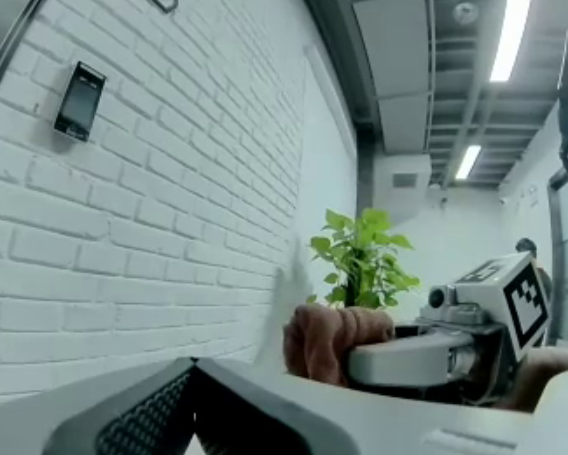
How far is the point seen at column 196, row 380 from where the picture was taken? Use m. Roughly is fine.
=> 0.09 m
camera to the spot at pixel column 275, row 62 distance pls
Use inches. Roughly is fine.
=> 50 in
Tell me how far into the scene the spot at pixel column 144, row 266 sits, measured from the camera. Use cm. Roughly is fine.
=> 56 cm
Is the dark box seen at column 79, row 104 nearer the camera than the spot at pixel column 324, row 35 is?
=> Yes
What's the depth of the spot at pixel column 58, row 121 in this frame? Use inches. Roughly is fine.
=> 13 in
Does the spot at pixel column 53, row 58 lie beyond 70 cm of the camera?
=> No
